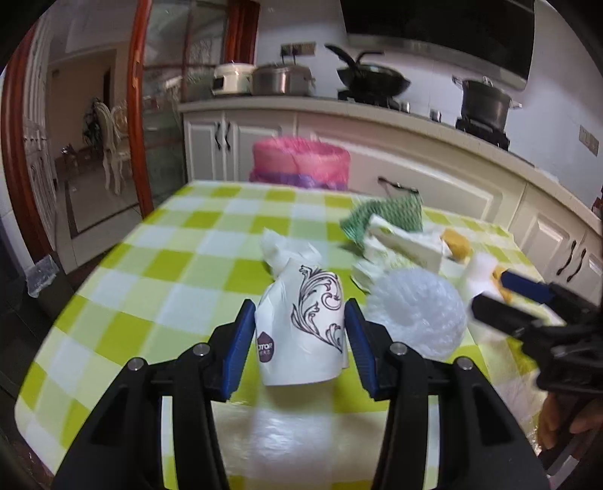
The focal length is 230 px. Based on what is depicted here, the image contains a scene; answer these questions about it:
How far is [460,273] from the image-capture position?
0.934 ft

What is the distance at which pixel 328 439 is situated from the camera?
122 mm

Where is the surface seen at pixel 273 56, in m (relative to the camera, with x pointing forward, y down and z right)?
(1.117, -1.239, -0.176)

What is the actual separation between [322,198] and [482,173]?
446 millimetres

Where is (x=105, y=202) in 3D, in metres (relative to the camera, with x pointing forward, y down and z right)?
(1.717, -0.471, -1.991)

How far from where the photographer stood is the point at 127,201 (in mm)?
1717

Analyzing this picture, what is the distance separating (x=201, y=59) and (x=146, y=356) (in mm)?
1646

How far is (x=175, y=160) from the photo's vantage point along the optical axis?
1267mm

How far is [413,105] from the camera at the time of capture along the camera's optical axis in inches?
34.91

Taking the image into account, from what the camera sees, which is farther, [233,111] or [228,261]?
[233,111]

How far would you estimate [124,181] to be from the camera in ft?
6.117

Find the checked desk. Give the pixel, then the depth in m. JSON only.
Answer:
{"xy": [150, 264], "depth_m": 0.251}

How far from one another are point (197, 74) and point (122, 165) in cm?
140.5

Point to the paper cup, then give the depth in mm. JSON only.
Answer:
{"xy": [301, 323], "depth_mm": 96}

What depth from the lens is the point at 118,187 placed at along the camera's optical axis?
182.7 cm

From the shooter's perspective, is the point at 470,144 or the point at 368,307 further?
the point at 470,144

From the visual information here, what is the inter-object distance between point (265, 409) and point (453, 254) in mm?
327

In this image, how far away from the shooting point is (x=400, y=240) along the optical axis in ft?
0.752

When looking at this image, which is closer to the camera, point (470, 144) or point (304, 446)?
point (304, 446)
